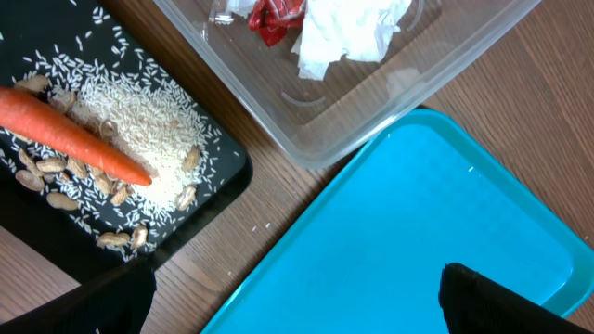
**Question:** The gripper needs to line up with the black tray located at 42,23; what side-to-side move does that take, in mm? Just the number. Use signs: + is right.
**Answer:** -202

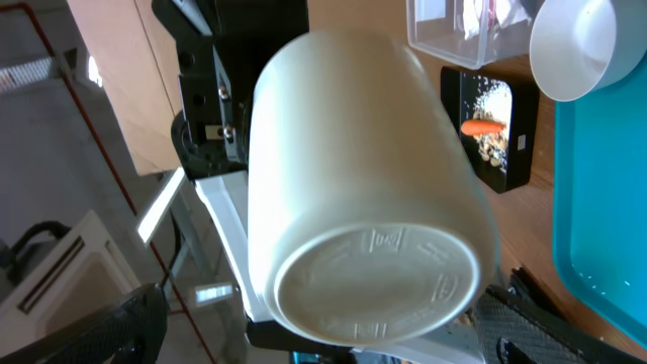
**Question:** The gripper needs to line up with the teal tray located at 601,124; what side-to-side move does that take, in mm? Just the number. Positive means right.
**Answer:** +318

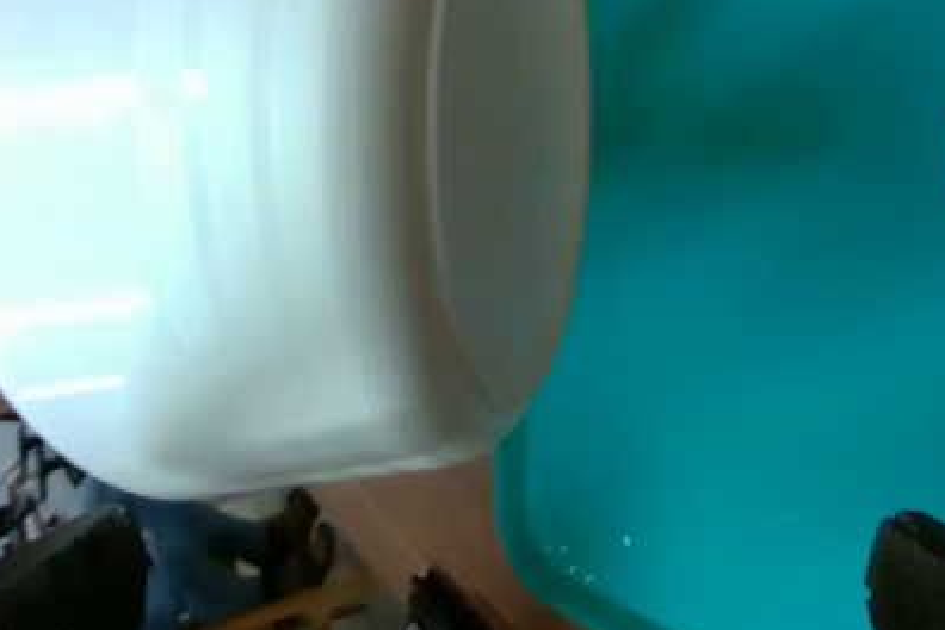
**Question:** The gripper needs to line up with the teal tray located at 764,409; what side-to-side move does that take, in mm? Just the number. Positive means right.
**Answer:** +116

